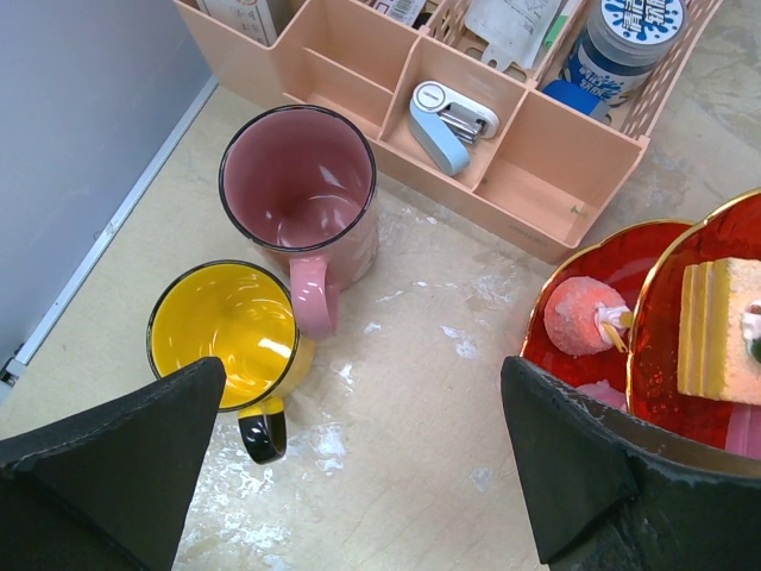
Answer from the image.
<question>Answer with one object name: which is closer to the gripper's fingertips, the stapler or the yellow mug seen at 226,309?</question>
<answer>the yellow mug</answer>
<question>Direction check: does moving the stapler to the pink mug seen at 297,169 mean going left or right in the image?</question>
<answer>left</answer>
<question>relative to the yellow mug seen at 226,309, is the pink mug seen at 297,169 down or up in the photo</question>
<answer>up</answer>
